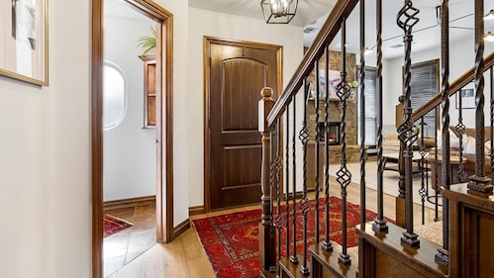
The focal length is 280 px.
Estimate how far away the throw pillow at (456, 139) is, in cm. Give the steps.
Opposite edges: (451, 127), (451, 148)
Actual size ≈ 31.5 cm
Size in pixels = 148 - 127 = 21 px
Depth = focal length * actual size / size in pixels = 280 * 31.5 / 21 = 420.0 cm
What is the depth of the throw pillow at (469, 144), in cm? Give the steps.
Opposite edges: (470, 136), (468, 154)
Actual size ≈ 27.2 cm
Size in pixels = sqrt((470 - 468)^2 + (154 - 136)^2) = 18 px
Depth = focal length * actual size / size in pixels = 280 * 27.2 / 18 = 423.1 cm
